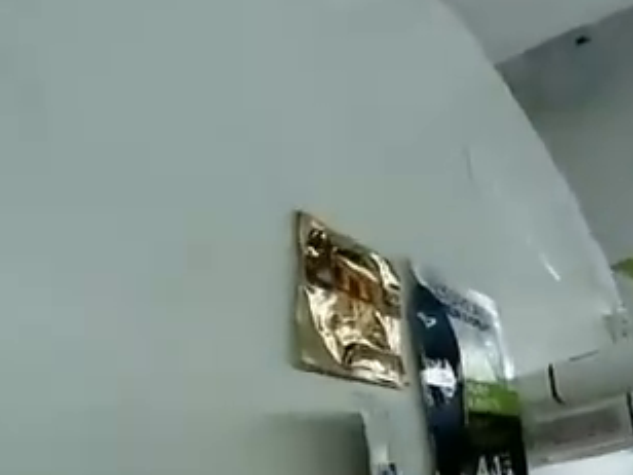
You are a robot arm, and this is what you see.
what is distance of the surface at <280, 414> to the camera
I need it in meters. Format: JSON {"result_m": 0.131}
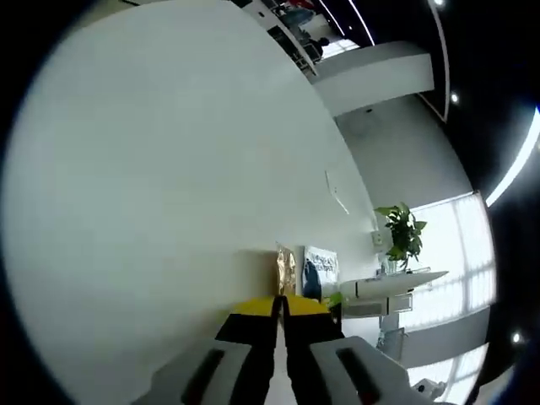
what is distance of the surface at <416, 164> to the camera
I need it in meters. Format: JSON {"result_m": 2.028}
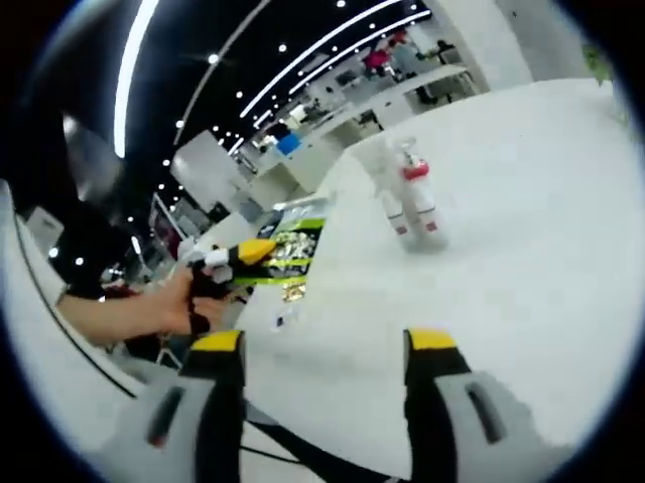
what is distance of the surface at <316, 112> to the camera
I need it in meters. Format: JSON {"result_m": 4.639}
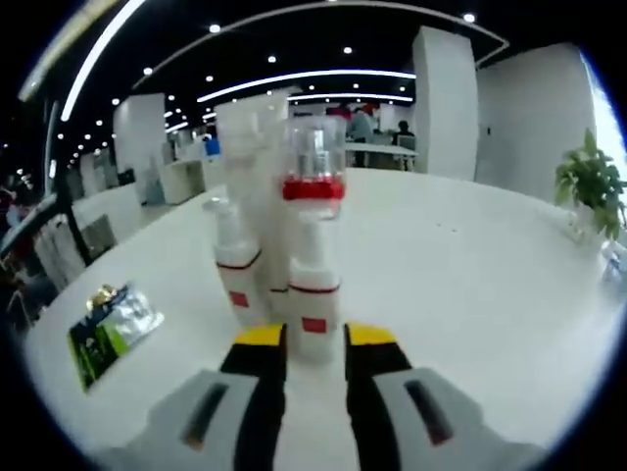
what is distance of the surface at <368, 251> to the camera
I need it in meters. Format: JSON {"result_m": 0.286}
